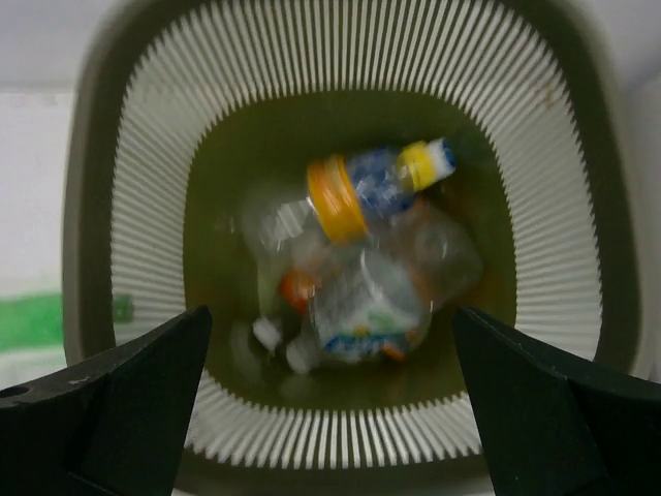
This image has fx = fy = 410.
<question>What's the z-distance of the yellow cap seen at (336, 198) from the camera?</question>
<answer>It's roughly 34.3cm from the lens.</answer>
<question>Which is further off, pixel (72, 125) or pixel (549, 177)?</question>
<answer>Pixel (549, 177) is further.</answer>
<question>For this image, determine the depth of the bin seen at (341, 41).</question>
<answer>Somewhere near 25.9cm.</answer>
